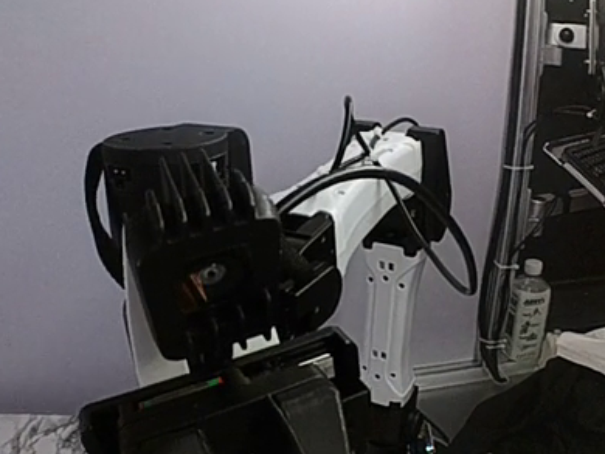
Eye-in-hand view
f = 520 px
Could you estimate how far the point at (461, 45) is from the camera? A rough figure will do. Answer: It's roughly 0.69 m from the lens.
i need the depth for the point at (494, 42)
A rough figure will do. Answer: Depth: 0.69 m.
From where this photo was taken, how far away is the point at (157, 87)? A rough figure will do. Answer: About 0.67 m from the camera.
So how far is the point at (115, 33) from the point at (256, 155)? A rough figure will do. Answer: I'd say 0.26 m.
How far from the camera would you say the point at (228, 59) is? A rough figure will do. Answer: The depth is 0.67 m.
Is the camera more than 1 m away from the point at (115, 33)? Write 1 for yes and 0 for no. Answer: 0
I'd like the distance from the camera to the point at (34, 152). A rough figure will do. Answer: It's about 0.67 m away.
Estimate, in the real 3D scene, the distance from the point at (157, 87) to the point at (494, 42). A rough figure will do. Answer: I'd say 0.48 m.
